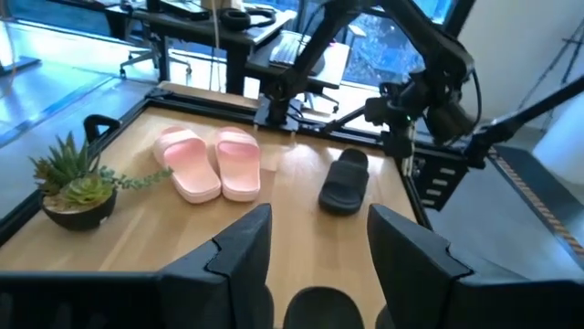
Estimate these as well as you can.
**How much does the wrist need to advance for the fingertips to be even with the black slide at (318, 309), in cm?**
11.6 cm

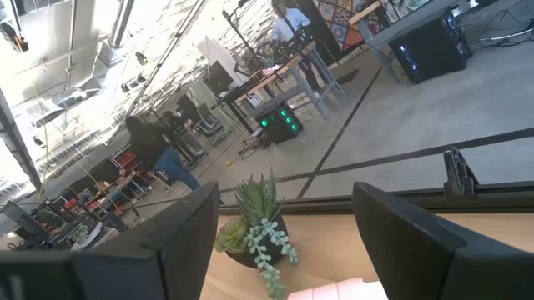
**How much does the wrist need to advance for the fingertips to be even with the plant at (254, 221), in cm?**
22.6 cm

